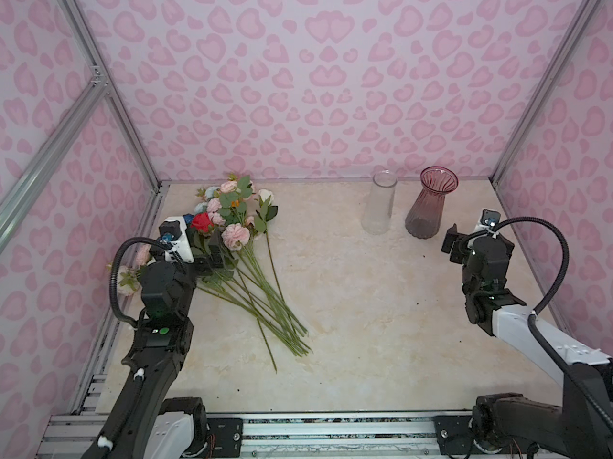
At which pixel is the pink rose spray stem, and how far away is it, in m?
(243, 282), 0.967 m
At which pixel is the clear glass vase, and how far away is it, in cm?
(376, 217), 109.1 cm
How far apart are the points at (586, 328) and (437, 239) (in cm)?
41.3
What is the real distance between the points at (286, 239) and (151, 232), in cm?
43.3
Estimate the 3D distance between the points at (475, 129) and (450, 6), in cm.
39.7
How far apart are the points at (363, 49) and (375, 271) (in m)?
0.60
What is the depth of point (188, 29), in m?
0.89
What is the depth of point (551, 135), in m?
1.00
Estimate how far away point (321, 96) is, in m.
1.03
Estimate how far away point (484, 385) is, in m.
0.81
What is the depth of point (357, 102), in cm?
105.2
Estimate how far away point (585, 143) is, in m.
0.89
